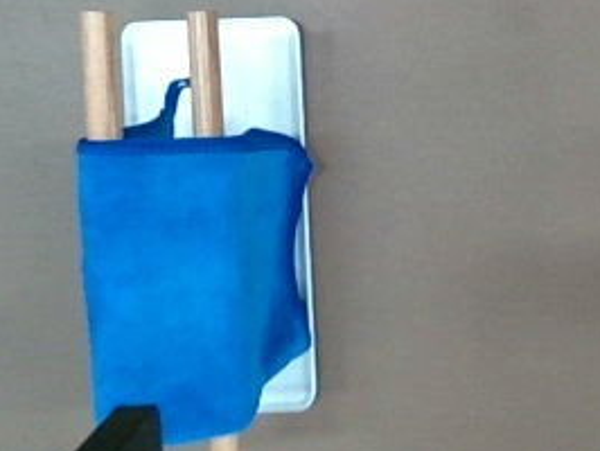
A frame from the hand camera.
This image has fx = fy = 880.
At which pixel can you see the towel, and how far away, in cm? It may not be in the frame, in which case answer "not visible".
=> (188, 267), 44.6cm
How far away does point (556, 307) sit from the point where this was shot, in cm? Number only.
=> 52.9
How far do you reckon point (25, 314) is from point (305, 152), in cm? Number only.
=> 20.3
